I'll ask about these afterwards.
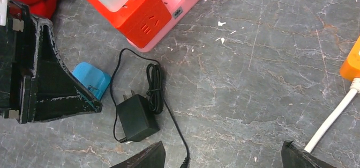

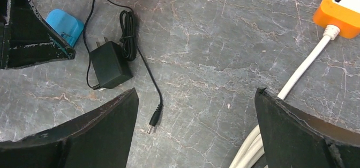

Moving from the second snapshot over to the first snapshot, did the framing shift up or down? up
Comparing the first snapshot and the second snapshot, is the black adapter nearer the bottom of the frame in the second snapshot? no
